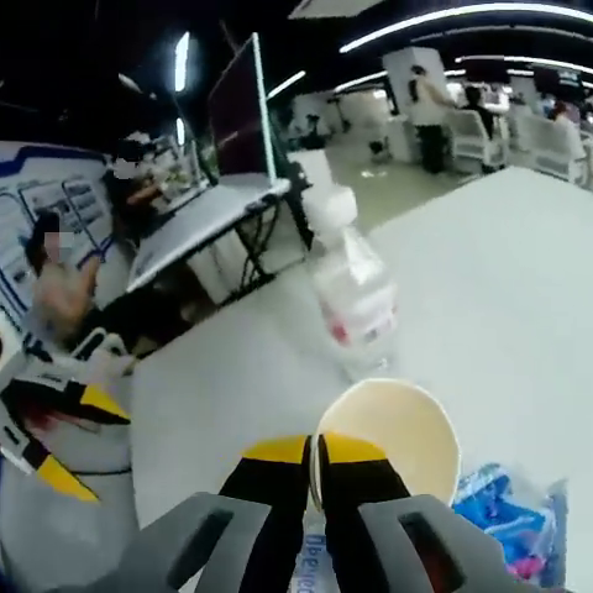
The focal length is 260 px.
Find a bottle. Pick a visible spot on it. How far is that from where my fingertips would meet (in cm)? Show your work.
Where the fingertips would meet: pixel (330, 415), depth ≈ 12.8 cm
Bottle: pixel (355, 289), depth ≈ 16.2 cm
Ahead = object depth - fingertip depth = 16.2 - 12.8 = 3.4 cm
Right of the fingertips ≈ 1.8 cm
Down from the fingertips ≈ -6.7 cm
Total distance = √(ahead² + right² + down²) = √(3.4² + 1.8² + (-6.7)²) = 7.7 cm
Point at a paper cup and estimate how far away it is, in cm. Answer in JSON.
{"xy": [388, 413], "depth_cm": 10.5}
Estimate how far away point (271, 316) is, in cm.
36.3
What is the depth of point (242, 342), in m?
0.340
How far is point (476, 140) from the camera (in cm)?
175.0
